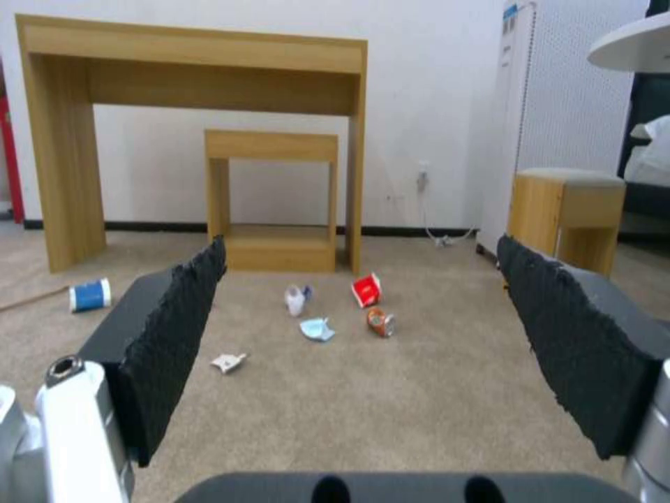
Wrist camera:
Tell me the distance from the viewpoint to the spot at pixel 78,265. Report lengths in m.
~1.49 meters
For this image, determine the depth of the spot at pixel 430,176. Report lengths in m.
~2.14 meters
From this vantage point, how far off is the spot at pixel 297,110 in m?
~1.73 meters
Report the depth value at the spot at pixel 397,86. Report lengths in m.
~2.04 meters
the camera and the spot at pixel 278,290 less than 1.1 meters apart? Write 1 for yes and 0 for no.
0
i need the depth for the spot at pixel 551,319
Report lengths in m.
~0.10 meters
How far away does the spot at pixel 334,313 sit from the point where this was shot in m?
~1.22 meters
